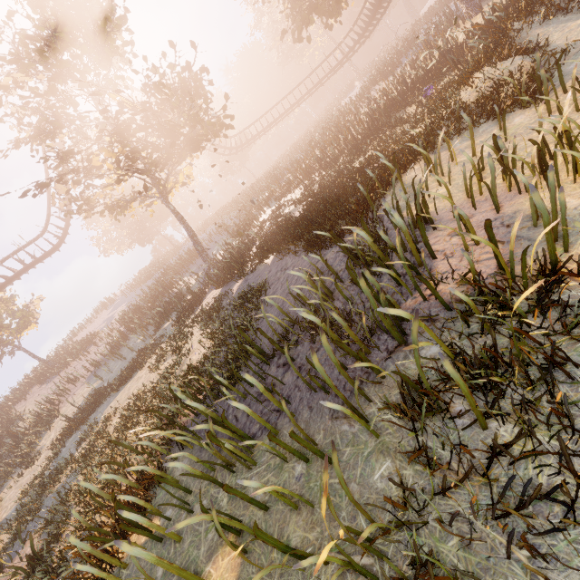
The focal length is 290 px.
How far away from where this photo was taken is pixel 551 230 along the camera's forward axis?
2924 millimetres

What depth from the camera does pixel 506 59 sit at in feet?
28.3

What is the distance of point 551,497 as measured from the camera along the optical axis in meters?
1.76

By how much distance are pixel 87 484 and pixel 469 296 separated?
318 inches

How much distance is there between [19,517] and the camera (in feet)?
35.2

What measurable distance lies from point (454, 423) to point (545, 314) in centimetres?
137

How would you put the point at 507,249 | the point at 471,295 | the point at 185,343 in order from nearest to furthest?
the point at 471,295 → the point at 507,249 → the point at 185,343

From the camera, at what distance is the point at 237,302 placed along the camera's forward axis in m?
10.6

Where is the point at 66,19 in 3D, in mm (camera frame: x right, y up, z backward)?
(-10092, 12221, -13102)

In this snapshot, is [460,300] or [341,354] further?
[341,354]

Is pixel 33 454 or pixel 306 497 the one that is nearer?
pixel 306 497

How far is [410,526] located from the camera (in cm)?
229

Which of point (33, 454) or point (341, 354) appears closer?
point (341, 354)

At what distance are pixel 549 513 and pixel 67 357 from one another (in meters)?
35.6

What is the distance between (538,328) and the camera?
277 cm

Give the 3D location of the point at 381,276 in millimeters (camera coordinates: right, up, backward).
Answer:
(1683, 240, -5305)

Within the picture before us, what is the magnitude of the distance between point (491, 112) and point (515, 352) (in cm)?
840

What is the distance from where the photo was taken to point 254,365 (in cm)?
649

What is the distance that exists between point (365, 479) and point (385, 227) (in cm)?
543

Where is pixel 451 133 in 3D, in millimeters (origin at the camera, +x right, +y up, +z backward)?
(4842, 4679, -8680)

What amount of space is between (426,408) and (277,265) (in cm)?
860

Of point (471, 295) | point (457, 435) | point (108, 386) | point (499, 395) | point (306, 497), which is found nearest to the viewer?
point (499, 395)

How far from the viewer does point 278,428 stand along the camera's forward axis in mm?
4352
